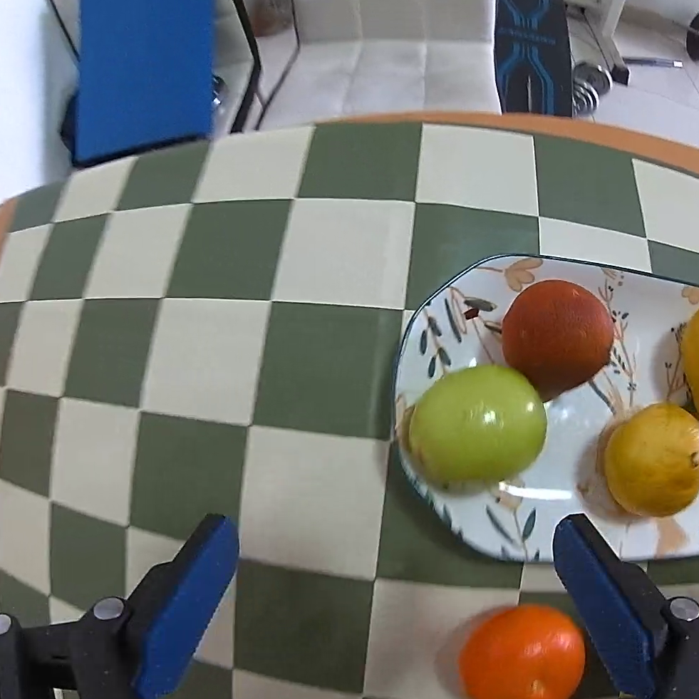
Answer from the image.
### What width must the gripper clear to close on the green apple?
A) 6.4 centimeters
B) 4.4 centimeters
A)

### Depth of the dark red orange from the viewer?
A) 18.4 centimeters
B) 38.3 centimeters
A)

### Can you tell me whether the checkered cloth or the green apple is closer to the camera?
A) the checkered cloth
B) the green apple
B)

### I want to know how far the checkered cloth seen at (175,340) is from the green apple seen at (477,424).
A) 12.7 centimeters
B) 19.5 centimeters
C) 30.0 centimeters
D) 8.2 centimeters
B)

